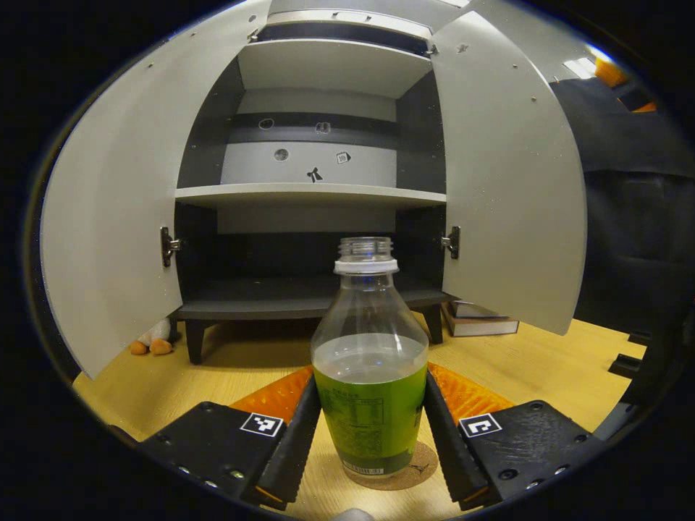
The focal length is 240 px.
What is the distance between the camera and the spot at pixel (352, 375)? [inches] 3.5 in, roughly.
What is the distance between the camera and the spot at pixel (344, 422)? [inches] 3.7 in, roughly.
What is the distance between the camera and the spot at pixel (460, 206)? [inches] 13.8 in, roughly.
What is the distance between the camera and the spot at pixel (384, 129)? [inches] 23.7 in, roughly.
